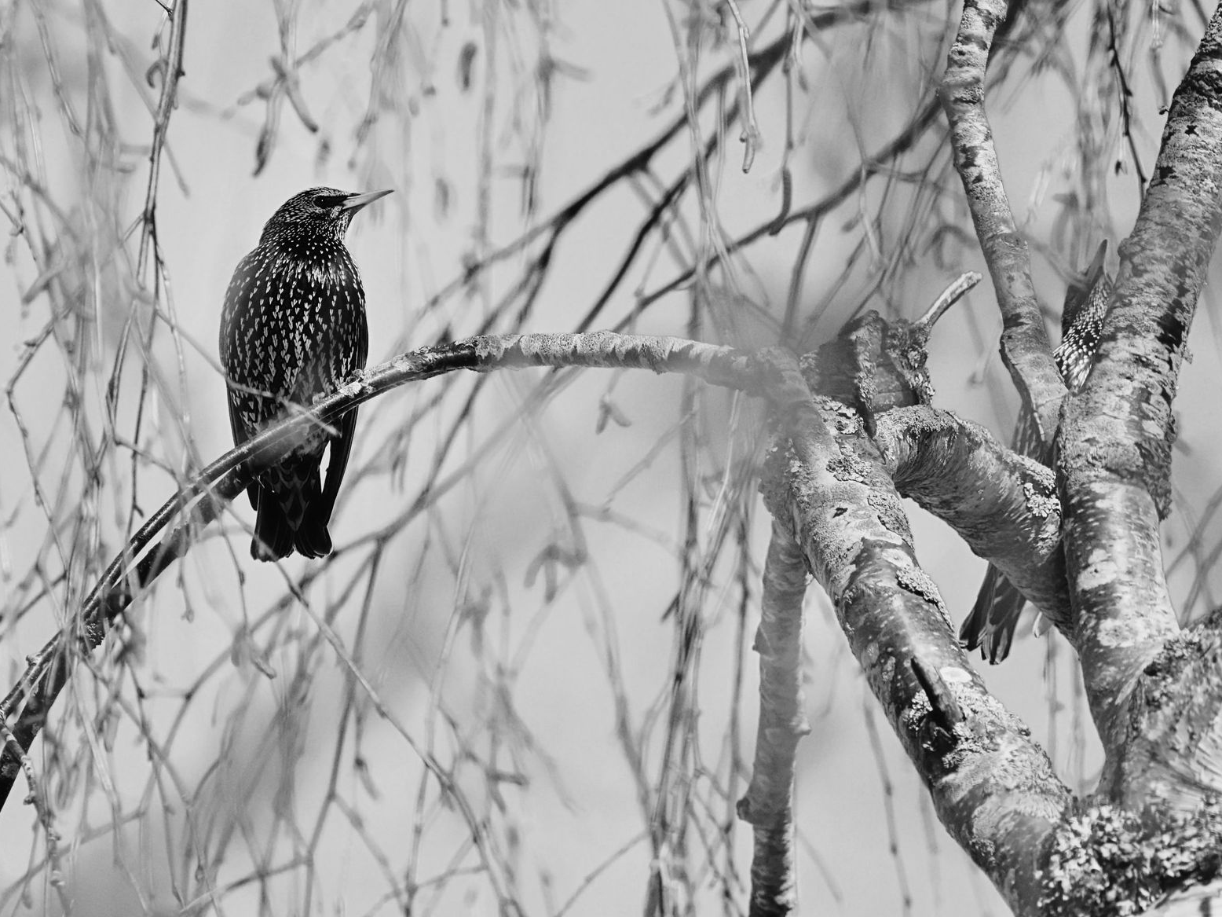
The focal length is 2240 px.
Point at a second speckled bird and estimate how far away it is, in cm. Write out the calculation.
Location: (297, 360)
Endpoints: (280, 557), (305, 191)
Size in the image = √((305 - 280)² + (557 - 191)²) = 367 px
True size ≈ 21.7 cm
Depth = focal length × true size / size in the image = 2240 × 21.7 / 367 = 132.4 cm
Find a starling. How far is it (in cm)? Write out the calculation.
Location: (1026, 442)
Endpoints: (986, 656), (1103, 245)
Size in the image = √((1103 - 986)² + (656 - 245)²) = 427 px
True size ≈ 17.0 cm
Depth = focal length × true size / size in the image = 2240 × 17.0 / 427 = 89.2 cm
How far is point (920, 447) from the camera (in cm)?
63.7
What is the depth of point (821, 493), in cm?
61.3
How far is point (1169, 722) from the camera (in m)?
0.503
